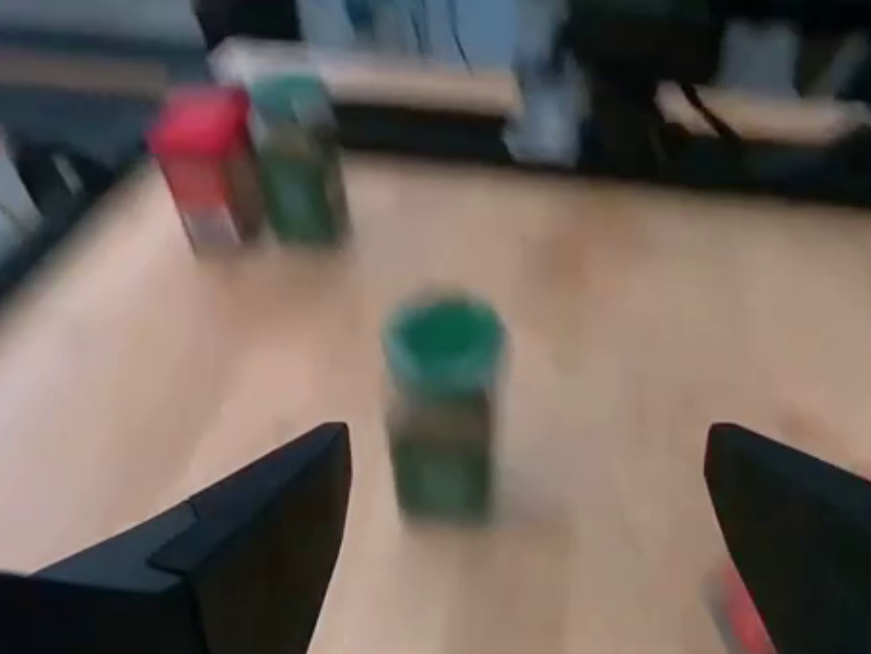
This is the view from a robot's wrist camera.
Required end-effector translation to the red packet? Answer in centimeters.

left: 16.6, then up: 3.1, then forward: 28.5

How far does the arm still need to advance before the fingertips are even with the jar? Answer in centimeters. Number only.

10.3

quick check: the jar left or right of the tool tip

left

